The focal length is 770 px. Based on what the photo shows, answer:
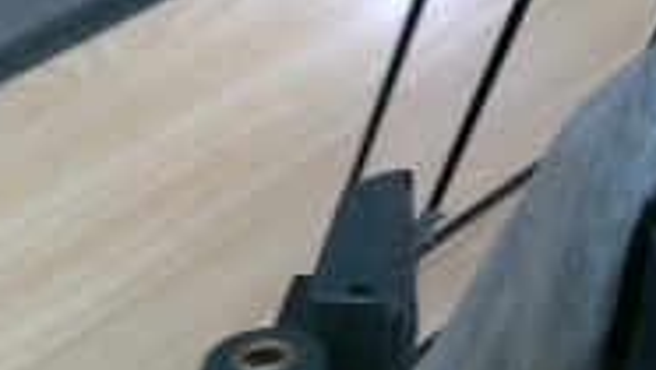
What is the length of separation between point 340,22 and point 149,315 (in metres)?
0.15

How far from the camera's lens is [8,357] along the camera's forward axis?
0.906ft

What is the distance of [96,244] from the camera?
0.977 ft

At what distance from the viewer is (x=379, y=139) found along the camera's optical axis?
307mm

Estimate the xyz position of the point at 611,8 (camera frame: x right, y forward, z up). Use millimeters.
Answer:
(127, 327, 79)

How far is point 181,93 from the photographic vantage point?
0.34 metres

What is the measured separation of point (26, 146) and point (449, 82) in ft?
0.58

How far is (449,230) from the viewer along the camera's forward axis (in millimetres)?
273

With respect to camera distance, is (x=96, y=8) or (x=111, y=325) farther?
(x=96, y=8)

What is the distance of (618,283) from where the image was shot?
0.287ft

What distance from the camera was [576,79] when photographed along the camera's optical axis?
307mm

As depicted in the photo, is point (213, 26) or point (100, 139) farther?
point (213, 26)

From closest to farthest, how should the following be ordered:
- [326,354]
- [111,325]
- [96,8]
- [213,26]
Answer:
[326,354] → [111,325] → [213,26] → [96,8]

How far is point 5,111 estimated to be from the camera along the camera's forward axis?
0.35m

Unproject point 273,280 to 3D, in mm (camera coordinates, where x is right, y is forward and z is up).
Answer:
(-18, 276, -34)

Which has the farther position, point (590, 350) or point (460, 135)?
point (460, 135)

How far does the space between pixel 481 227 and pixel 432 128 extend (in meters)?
0.05

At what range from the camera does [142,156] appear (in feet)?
1.05

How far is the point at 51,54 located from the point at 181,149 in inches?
41.10

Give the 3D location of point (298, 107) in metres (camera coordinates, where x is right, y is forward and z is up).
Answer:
(-0.011, 0.323, 0.032)

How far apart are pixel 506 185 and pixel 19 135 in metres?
0.20

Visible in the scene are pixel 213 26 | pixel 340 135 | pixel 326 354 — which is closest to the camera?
pixel 326 354

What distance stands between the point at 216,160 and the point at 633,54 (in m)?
0.18
